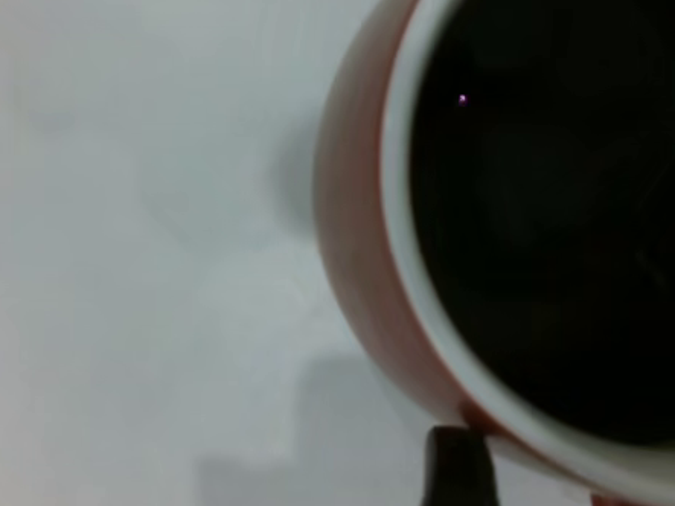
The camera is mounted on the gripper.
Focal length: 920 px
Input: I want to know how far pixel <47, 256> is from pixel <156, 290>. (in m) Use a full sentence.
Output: Measured in 3D, the distance from pixel <47, 256> to pixel <156, 290> is 0.025 metres.
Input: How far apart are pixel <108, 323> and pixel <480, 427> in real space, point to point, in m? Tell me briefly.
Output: Straight-line distance, pixel <108, 323> to pixel <480, 427>: 0.103 metres.
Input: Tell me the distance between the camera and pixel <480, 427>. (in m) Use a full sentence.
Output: Pixel <480, 427> lies at roughly 0.130 metres from the camera.
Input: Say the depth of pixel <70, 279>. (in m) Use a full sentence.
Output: The camera is separated from pixel <70, 279> by 0.204 metres.
